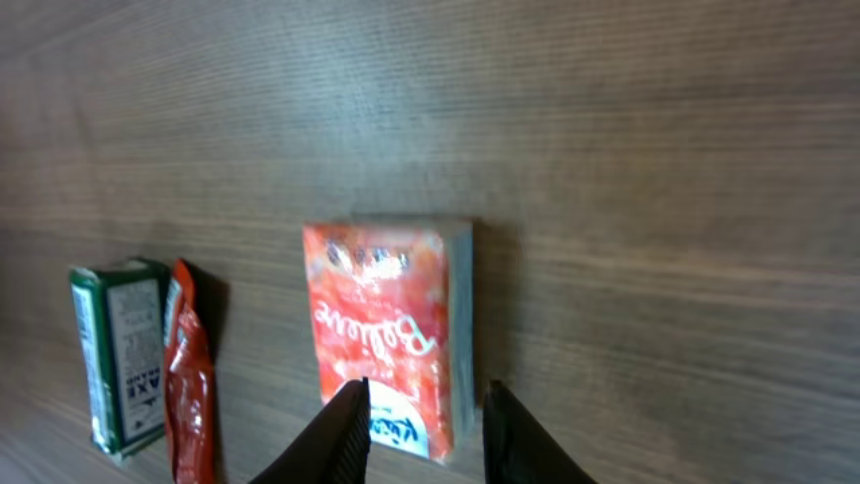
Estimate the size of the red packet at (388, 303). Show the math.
True span: about 6.8 cm
Edges: (387, 225), (391, 446)
Apparent span = sqrt((391 - 387)^2 + (446 - 225)^2) = 221 px
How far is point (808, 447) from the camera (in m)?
0.114
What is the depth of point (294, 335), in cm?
19.3
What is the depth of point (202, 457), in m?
0.234
